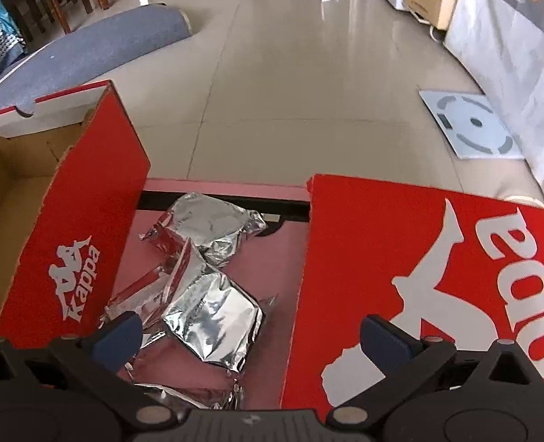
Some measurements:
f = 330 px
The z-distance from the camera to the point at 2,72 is 1050 millimeters.
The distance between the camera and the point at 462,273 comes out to 215 millimeters.
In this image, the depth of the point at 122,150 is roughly 284 millimeters.
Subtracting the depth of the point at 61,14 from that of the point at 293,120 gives -461 millimeters.
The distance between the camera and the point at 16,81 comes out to 944 millimeters.
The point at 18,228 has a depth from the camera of 315 millimeters.
